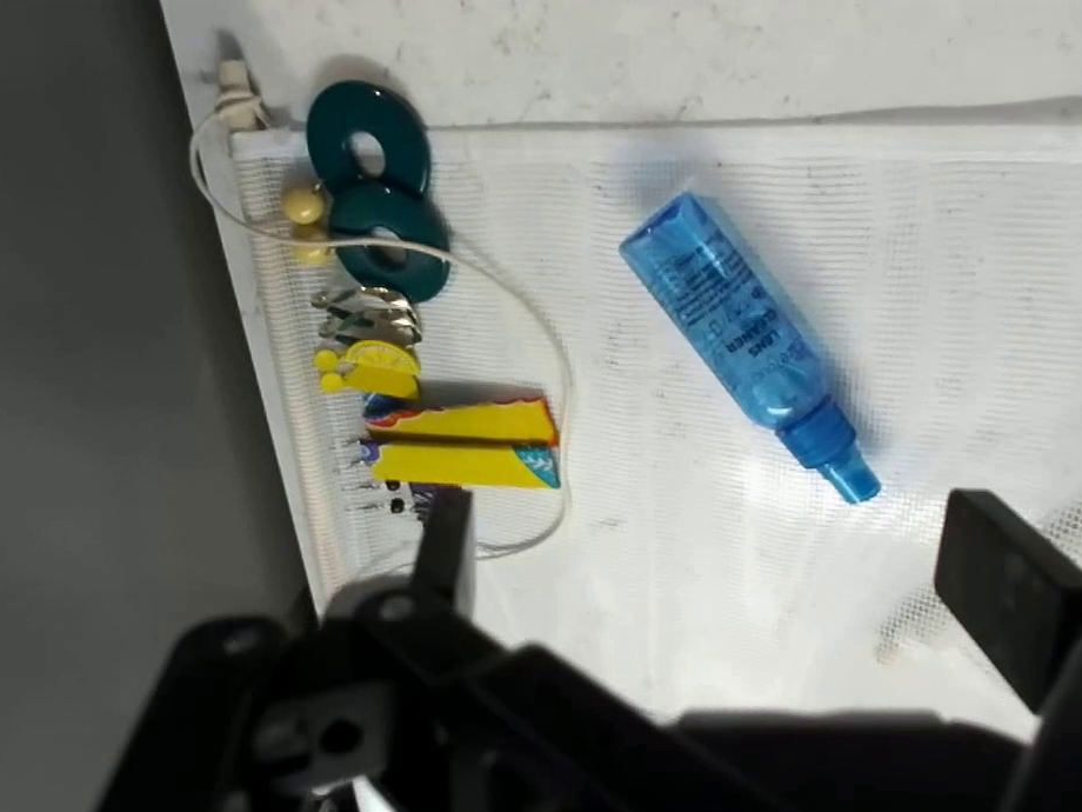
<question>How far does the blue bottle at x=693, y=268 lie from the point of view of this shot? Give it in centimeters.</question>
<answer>Around 28.0 cm</answer>
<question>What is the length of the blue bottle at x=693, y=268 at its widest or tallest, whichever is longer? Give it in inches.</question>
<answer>Around 5.0 in</answer>
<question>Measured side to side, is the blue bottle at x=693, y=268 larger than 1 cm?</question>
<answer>Yes</answer>
